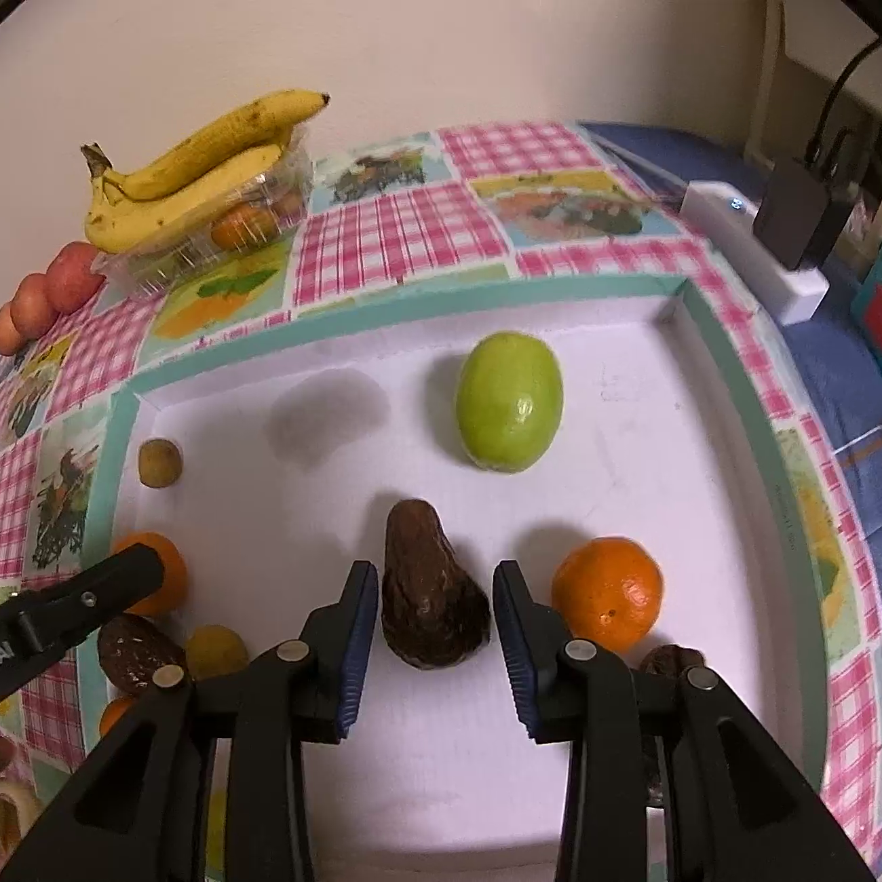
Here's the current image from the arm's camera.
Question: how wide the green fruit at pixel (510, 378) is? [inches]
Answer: About 1.4 inches, judging by the image.

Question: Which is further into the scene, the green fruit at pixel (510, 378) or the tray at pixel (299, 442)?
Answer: That's the tray.

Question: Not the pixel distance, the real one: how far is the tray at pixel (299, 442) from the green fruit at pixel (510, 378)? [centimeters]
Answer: Best guess: 9.6 centimeters.

